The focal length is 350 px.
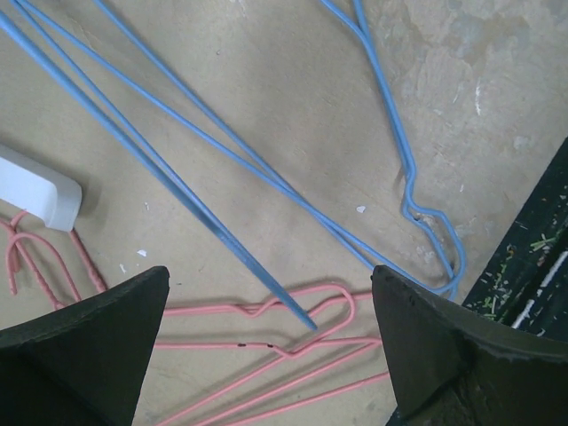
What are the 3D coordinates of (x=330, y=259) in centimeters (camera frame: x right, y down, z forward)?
(3.0, 3.1, 24.9)

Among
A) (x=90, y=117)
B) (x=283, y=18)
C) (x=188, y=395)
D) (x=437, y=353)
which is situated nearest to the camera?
(x=437, y=353)

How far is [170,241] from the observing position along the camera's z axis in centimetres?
25.6

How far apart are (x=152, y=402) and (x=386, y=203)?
0.26 m

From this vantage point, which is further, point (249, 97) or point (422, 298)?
point (249, 97)

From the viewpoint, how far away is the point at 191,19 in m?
0.22

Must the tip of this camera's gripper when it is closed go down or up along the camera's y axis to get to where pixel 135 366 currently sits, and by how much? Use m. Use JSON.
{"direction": "down", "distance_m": 0.026}

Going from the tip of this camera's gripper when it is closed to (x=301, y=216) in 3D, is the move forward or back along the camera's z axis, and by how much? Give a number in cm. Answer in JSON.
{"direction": "forward", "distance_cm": 9.5}

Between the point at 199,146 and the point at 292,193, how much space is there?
7.2cm

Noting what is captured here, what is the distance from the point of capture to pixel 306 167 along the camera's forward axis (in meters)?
0.23

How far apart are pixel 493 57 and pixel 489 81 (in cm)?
1.4

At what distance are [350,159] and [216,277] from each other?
130mm

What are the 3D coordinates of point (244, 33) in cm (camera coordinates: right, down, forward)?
(-2.8, -11.6, 21.8)

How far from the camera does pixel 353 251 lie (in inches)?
9.58

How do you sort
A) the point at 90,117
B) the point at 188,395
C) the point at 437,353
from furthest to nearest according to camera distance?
the point at 188,395 → the point at 90,117 → the point at 437,353

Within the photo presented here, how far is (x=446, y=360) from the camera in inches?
3.20

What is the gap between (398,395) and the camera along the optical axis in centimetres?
11.5

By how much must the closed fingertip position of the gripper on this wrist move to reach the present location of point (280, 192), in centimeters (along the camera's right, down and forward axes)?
(0.3, -4.1, 9.3)

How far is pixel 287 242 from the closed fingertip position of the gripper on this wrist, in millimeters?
101

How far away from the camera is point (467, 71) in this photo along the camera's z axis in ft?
0.70

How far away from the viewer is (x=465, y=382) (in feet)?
0.24

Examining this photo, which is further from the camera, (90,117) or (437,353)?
(90,117)

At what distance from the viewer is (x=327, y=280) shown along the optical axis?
25.4 centimetres

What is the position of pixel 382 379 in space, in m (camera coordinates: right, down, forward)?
(0.074, 0.129, 0.270)

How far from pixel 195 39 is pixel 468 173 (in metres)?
0.20

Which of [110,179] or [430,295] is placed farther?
[110,179]

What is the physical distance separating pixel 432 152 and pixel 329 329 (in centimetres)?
14.7
